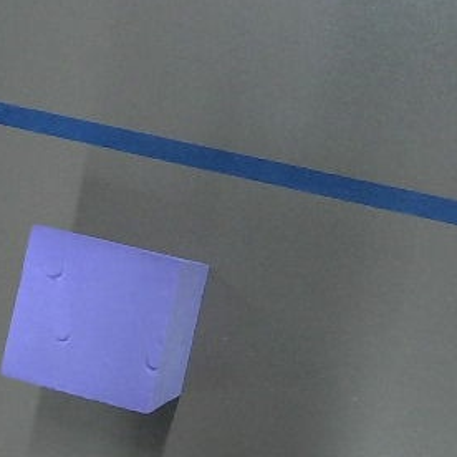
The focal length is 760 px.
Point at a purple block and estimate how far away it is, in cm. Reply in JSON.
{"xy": [106, 312], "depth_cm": 29.2}
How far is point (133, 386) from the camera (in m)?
0.29
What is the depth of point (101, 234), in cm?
35.2
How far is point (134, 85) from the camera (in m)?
0.35
